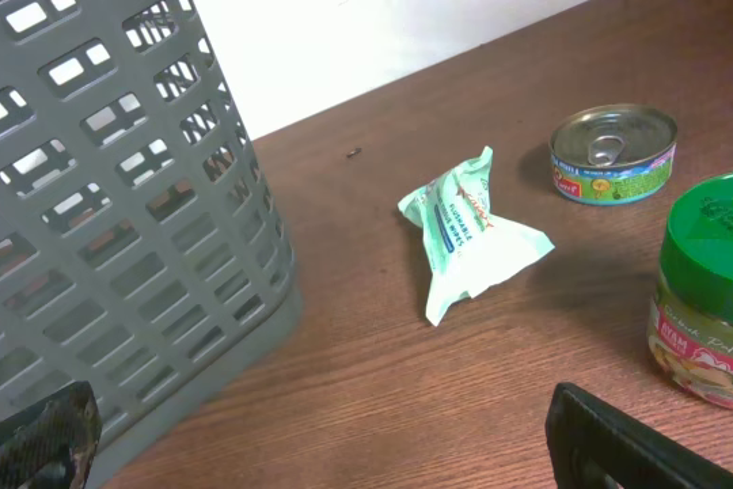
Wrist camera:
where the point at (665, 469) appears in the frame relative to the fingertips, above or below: Below
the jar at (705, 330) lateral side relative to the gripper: Right
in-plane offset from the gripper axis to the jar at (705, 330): Right by 0.15 m and down by 0.03 m
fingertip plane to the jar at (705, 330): 0.07 m
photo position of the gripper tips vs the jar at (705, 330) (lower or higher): Lower
